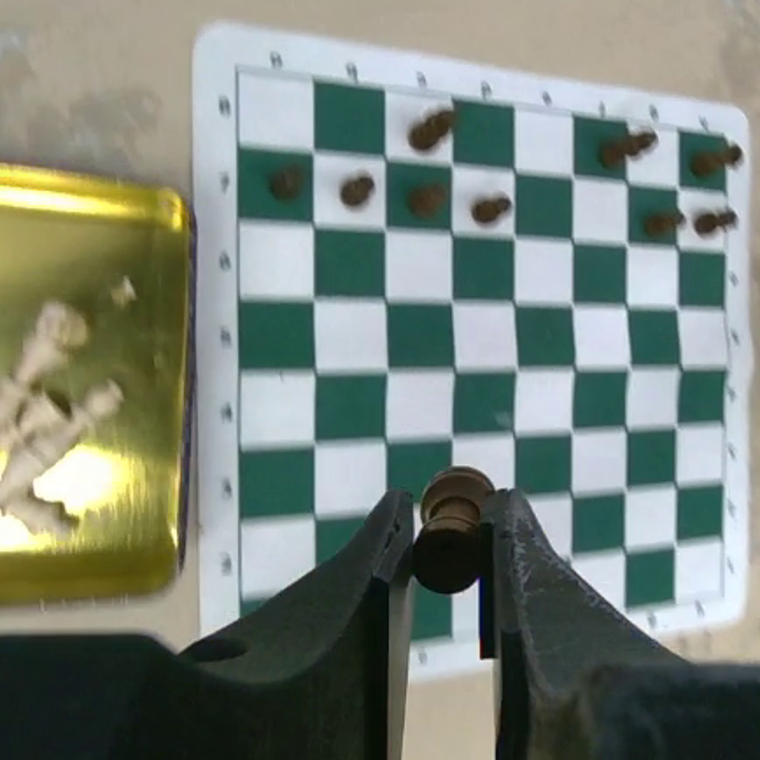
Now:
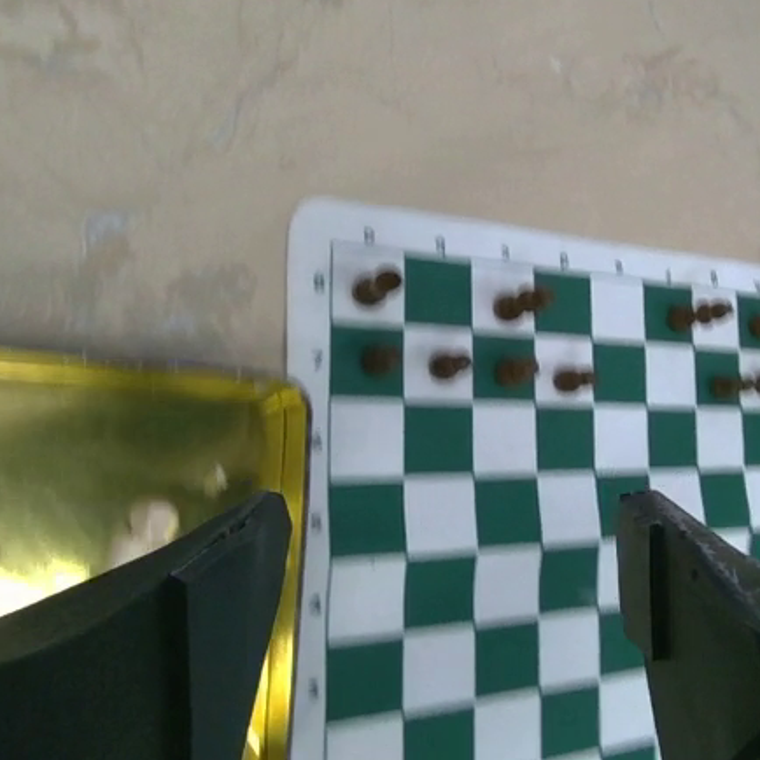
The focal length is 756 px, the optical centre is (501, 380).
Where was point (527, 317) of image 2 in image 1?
[444, 147]
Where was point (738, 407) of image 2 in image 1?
[674, 245]
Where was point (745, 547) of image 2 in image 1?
[673, 384]
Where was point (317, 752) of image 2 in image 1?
[232, 544]
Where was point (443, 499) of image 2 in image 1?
[354, 321]
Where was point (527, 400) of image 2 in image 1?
[444, 229]
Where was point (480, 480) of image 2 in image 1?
[392, 305]
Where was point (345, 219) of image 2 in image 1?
[251, 43]
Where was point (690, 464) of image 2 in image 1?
[619, 301]
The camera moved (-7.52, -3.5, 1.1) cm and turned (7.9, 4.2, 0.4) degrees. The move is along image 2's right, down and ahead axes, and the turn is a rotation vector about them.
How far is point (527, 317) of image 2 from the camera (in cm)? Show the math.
Match in image 1: (444, 147)
Lens distortion: small
With the camera's turn undone = (444, 147) rotated by (-7.9, -4.2, -0.4) degrees = (389, 256)
Parallax in x = 389 − 527 = -138 px
Pixels from centre = 389 − 501 = -112 px
Depth = (focal length × move right − pixels from centre × move ahead) / parallax = (756 × (-7.52) − (-112) × 1.1) / (-138) = (-5685.12 − (-123.2)) / (-138) = -5561.92 / (-138) = 40.3 cm
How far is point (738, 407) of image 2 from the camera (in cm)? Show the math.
Match in image 1: (674, 245)
Lens distortion: small
With the camera's turn undone = (674, 245) rotated by (-7.9, -4.2, -0.4) degrees = (614, 351)
Parallax in x = 614 − 738 = -124 px
Pixels from centre = 614 − 501 = 113 px
Depth = (focal length × move right − pixels from centre × move ahead) / parallax = (756 × (-7.52) − 113 × 1.1) / (-124) = (-5685.12 − 124.3) / (-124) = -5809.42 / (-124) = 46.9 cm
